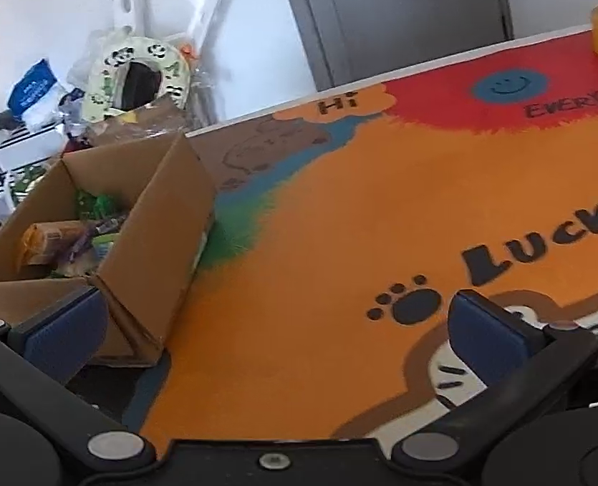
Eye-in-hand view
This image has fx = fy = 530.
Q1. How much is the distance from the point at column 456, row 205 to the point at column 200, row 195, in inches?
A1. 8.9 in

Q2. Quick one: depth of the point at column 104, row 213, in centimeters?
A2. 50.9 cm

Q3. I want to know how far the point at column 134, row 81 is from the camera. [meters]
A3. 1.771 m

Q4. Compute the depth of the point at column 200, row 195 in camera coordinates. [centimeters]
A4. 47.8 cm

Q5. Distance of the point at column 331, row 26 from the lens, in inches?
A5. 76.5 in

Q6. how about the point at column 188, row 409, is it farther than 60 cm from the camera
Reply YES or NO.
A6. NO

